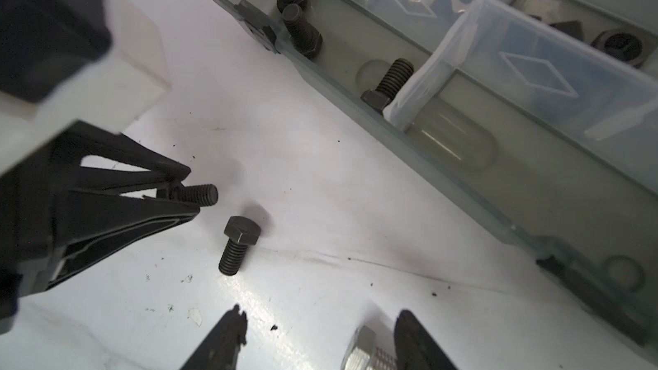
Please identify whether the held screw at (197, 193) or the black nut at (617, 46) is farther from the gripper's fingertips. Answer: black nut
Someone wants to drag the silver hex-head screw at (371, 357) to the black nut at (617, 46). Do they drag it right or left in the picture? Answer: right
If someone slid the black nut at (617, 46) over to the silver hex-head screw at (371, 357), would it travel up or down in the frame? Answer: down
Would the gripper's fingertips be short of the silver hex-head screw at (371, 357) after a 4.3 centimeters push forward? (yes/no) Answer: no
